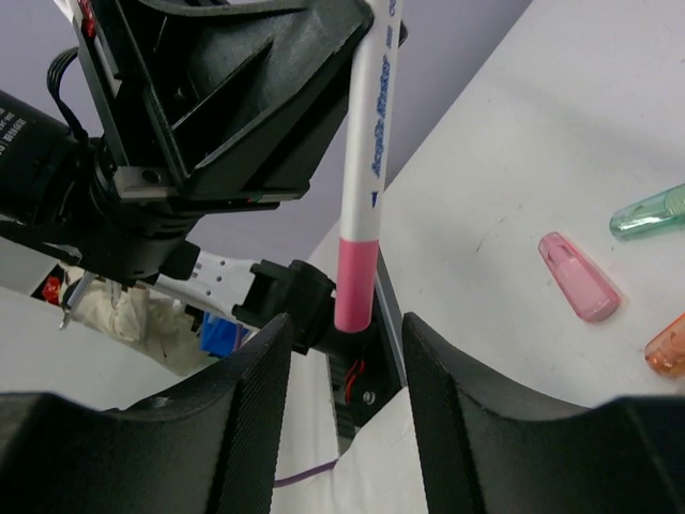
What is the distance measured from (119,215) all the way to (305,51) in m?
0.132

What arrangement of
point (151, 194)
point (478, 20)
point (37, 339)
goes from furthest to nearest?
point (37, 339)
point (478, 20)
point (151, 194)

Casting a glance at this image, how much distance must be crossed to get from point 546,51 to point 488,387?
0.491m

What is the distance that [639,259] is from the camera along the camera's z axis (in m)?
0.271

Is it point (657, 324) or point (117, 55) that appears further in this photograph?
point (657, 324)

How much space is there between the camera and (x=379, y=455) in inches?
15.37

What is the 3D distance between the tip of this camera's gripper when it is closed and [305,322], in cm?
28.2

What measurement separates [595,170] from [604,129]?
0.136 ft

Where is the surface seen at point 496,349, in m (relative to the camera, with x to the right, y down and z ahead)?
(0.117, 0.069, 0.337)

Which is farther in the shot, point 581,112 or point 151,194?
point 581,112

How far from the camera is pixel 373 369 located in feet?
1.472

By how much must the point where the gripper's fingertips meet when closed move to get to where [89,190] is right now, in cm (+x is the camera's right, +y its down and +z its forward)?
(-13.1, -5.5, 6.1)

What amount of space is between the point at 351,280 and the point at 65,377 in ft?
8.251

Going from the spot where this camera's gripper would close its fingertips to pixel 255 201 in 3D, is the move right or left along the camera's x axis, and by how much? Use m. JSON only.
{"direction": "left", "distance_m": 0.038}

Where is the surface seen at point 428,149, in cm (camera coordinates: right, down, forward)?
(10.9, -16.1, 59.2)

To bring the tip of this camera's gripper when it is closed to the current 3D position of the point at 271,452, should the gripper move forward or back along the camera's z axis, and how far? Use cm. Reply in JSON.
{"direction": "back", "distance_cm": 3.8}

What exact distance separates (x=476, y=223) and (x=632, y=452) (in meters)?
0.411

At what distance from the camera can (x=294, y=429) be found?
0.550 meters

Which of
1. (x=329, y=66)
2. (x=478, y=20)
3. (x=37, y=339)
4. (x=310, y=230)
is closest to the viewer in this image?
(x=329, y=66)

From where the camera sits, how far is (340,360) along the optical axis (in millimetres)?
498

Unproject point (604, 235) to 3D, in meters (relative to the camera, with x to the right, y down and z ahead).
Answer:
(0.182, -0.021, 0.301)

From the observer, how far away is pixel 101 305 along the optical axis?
145.6cm

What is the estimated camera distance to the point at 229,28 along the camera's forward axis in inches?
5.44

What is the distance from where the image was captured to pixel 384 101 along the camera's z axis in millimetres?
113

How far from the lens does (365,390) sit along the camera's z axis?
44.6 centimetres

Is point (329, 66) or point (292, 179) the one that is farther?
point (292, 179)

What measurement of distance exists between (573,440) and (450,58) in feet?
2.144
